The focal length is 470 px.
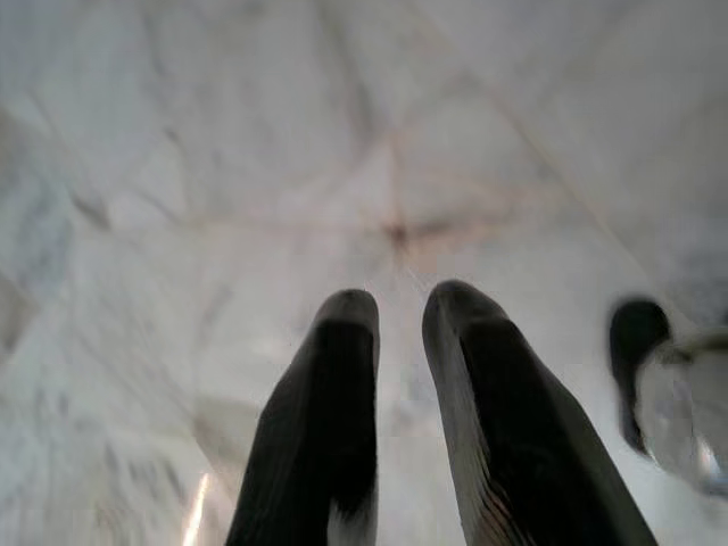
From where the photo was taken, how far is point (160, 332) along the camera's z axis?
888 mm

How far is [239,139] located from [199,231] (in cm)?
18.4

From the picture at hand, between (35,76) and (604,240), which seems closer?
(604,240)

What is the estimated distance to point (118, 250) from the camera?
91.1 cm

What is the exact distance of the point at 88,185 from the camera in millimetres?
928

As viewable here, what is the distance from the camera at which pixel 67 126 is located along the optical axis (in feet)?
3.072

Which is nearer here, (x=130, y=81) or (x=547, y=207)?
(x=547, y=207)

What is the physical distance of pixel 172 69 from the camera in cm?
85.2

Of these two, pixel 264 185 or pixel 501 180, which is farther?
pixel 264 185

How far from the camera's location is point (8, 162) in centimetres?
100.6

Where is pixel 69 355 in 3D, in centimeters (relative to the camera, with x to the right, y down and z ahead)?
(-63.2, 17.4, 97.6)

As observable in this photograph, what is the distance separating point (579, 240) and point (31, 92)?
1108 millimetres

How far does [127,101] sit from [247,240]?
0.375 metres

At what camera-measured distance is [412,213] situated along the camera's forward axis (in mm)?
686

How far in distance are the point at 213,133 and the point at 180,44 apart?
18.1 centimetres

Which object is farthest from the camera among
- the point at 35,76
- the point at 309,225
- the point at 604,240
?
the point at 35,76

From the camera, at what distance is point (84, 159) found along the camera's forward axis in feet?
3.040

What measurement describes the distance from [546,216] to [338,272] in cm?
32.7

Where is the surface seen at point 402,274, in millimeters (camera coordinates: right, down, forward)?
(54, 1, 698)

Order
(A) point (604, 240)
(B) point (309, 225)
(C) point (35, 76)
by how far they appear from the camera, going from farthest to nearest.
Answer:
(C) point (35, 76) > (B) point (309, 225) > (A) point (604, 240)

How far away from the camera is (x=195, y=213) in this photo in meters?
0.851

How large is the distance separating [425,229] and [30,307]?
2.978ft

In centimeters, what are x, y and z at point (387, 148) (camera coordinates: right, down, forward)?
(3.2, -19.2, 70.3)
